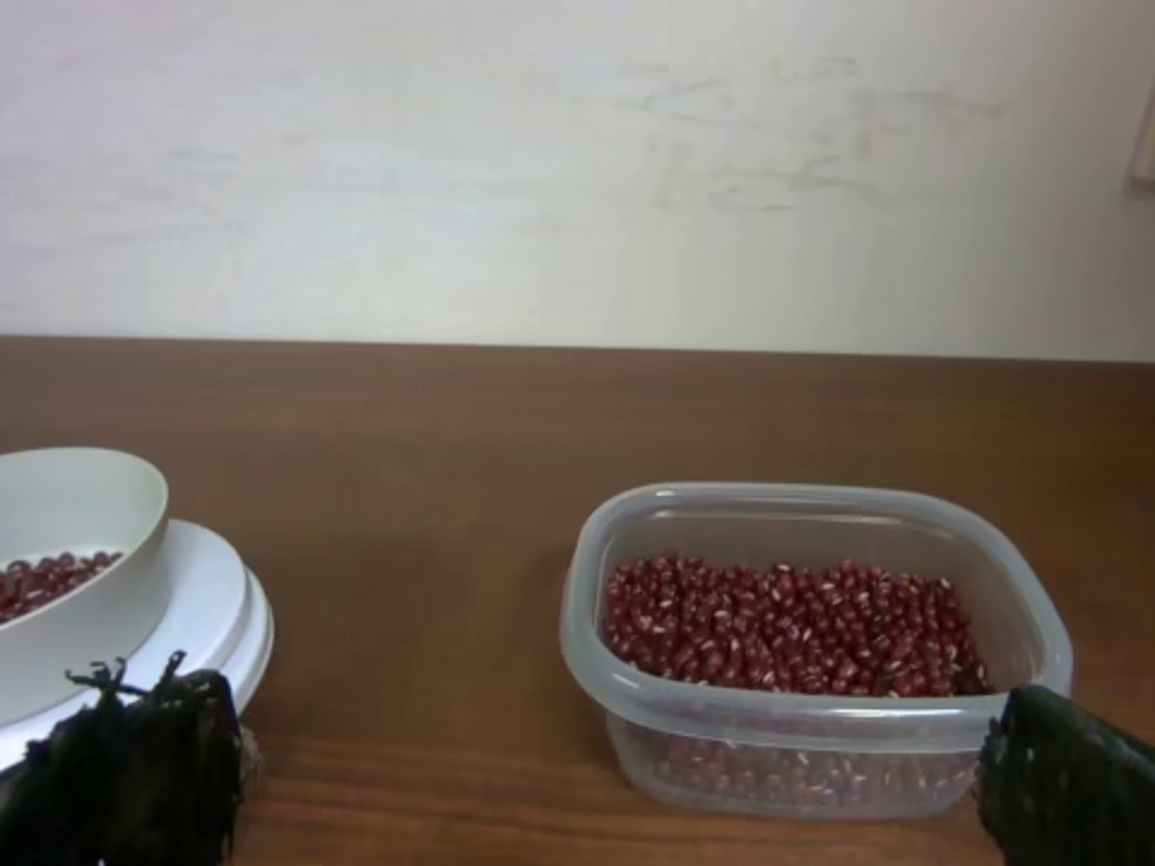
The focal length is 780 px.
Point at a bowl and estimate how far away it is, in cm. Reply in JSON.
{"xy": [761, 754], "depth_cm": 23.7}
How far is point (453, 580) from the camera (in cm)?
37.9
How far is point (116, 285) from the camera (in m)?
0.627
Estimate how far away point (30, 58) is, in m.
0.549
